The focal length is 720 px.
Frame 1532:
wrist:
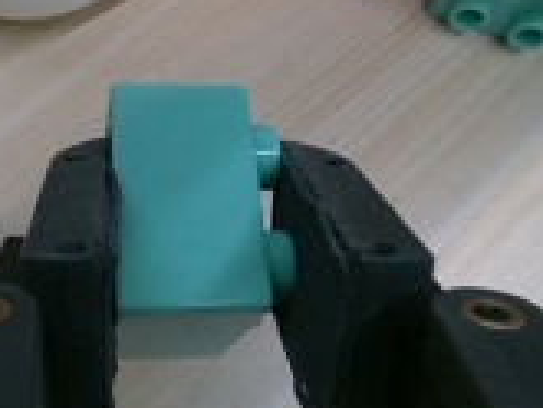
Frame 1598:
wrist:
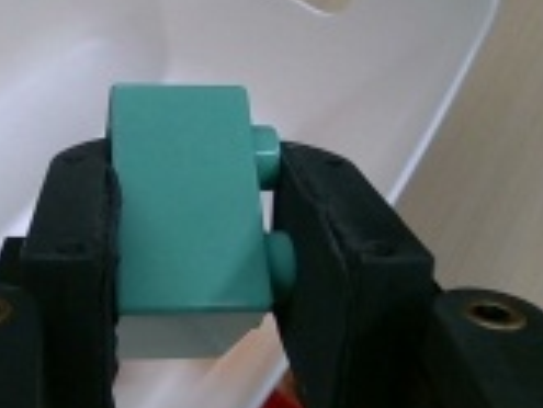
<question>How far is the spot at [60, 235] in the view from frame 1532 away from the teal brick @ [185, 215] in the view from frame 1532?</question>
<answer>About 1.7 centimetres.</answer>
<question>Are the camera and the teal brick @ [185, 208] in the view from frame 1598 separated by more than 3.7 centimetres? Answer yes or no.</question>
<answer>Yes.</answer>
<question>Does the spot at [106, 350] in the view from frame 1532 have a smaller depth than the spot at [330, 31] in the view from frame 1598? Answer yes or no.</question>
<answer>Yes.</answer>
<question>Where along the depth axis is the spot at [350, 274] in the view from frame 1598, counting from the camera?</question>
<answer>About 7.3 centimetres.</answer>
